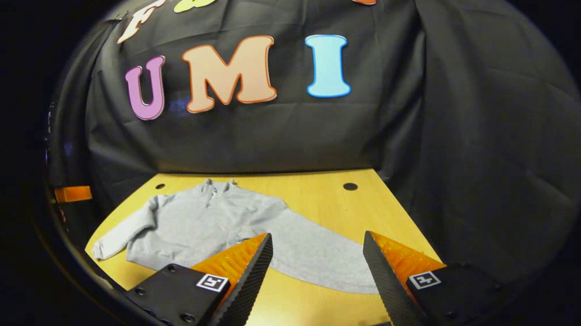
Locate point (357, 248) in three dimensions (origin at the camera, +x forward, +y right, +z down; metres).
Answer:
(0.376, 0.153, 0.237)

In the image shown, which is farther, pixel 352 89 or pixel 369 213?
pixel 352 89

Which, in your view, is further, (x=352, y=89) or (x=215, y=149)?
(x=215, y=149)

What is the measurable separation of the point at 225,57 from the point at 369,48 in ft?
1.979

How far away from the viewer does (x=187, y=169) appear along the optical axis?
2.577 ft

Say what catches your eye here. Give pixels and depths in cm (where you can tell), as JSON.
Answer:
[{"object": "counter", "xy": [295, 314]}, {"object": "sweatshirt", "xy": [221, 228], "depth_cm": 45.1}]

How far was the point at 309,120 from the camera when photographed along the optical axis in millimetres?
697

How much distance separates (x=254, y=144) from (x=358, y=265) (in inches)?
23.98

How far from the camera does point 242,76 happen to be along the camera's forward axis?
625mm

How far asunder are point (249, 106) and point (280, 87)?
14.7cm

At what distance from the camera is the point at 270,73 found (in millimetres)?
630

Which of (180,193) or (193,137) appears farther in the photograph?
(193,137)

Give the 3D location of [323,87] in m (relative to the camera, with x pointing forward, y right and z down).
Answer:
(0.652, 0.120, -0.335)

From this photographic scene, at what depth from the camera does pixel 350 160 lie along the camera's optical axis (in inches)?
29.70

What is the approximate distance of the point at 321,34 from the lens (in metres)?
0.568

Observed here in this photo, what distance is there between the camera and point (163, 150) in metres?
0.732

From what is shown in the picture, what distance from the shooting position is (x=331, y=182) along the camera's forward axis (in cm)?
67.3

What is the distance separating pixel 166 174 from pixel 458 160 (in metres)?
1.382
